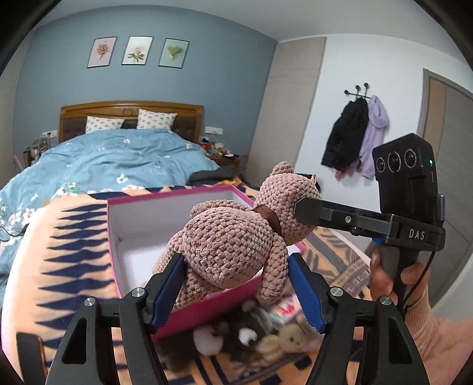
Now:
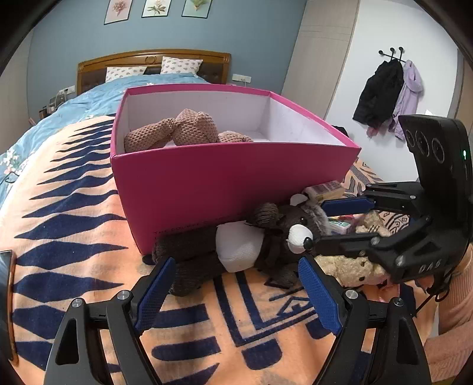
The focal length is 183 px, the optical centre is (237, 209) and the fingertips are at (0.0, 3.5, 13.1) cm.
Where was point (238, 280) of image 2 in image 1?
[211, 359]
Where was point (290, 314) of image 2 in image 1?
[248, 376]
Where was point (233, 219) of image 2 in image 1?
[203, 324]
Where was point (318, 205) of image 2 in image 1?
[262, 309]
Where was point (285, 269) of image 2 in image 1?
[240, 351]
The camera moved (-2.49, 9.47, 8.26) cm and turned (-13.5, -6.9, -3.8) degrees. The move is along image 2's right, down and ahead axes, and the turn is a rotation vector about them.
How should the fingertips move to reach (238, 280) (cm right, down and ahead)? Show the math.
In image 1: (211, 359)
Lens distortion: too large to triangulate
Depth ≈ 16.1 cm
Right of the camera ≈ 0.0 cm
Down from the camera ≈ 6.6 cm
From the fingertips = (right, down, depth) − fingertips = (0.0, 6.6, 16.1) − (0.0, 3.5, 13.1) = (0.0, 3.1, 3.0) cm
If I closed now, would that point be between the fingertips? no
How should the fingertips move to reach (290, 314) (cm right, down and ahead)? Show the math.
In image 1: (248, 376)
Lens distortion: too large to triangulate
Depth ≈ 14.5 cm
Right of the camera ≈ 4.9 cm
Down from the camera ≈ 9.7 cm
From the fingertips = (right, down, depth) − fingertips = (4.9, 9.7, 14.5) − (0.0, 3.5, 13.1) = (4.9, 6.2, 1.4) cm
If I closed now, would that point be between the fingertips? no
